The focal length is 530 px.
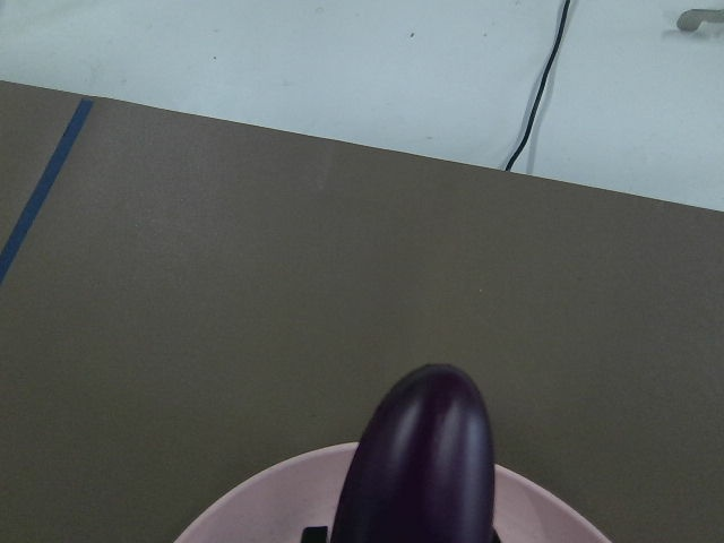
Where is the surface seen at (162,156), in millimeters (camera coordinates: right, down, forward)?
(-122, -72, 322)

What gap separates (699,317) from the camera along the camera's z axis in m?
0.248

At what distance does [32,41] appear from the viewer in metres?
0.491

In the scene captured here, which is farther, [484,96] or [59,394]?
[484,96]

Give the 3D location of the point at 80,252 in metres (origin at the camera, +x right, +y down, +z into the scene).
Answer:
(-0.164, -0.013, 0.306)

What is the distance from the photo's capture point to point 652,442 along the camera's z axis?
23.3cm

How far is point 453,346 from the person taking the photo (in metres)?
0.259

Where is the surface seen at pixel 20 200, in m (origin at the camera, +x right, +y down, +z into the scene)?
(-0.212, -0.046, 0.326)

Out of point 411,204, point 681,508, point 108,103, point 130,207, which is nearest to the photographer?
point 681,508

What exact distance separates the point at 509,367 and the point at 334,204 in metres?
0.127

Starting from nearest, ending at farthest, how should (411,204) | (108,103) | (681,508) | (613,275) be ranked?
(681,508) → (613,275) → (411,204) → (108,103)

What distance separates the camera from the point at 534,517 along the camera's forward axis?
0.209 m

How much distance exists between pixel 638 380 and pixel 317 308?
0.517 ft

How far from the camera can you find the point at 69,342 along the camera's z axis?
288 millimetres

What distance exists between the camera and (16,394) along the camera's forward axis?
28.1 cm

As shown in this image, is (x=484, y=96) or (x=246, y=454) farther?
(x=484, y=96)

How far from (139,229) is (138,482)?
0.456 feet

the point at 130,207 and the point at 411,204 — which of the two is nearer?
the point at 411,204

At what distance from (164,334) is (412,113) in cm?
24.5

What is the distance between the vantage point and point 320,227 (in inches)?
11.44

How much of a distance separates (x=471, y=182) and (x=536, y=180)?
0.113ft

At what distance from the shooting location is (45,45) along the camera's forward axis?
19.12 inches

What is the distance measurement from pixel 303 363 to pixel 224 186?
0.117 m
